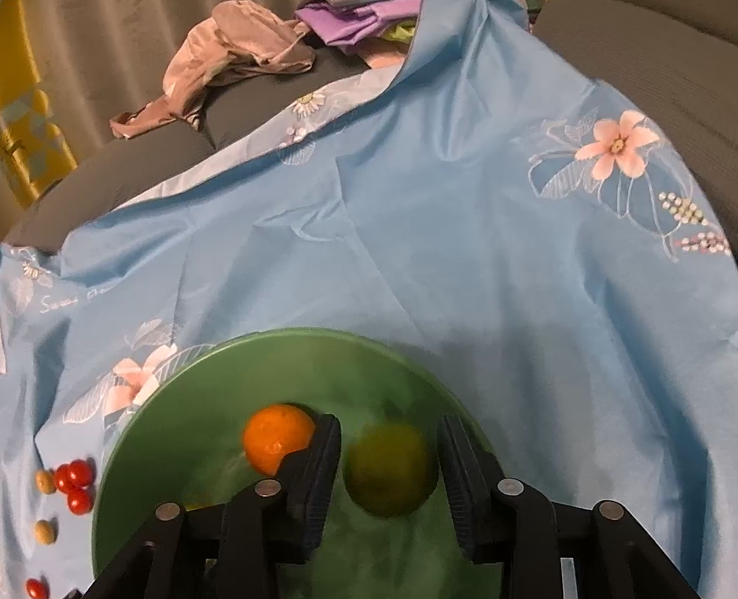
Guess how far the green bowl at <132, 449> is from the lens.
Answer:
About 5.9 in
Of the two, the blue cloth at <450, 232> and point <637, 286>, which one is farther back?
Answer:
The blue cloth at <450, 232>
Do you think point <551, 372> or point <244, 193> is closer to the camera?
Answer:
Point <551, 372>
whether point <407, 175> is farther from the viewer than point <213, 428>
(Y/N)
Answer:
Y
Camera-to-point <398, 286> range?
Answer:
About 11.6 in
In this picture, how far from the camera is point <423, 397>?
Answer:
About 5.7 in
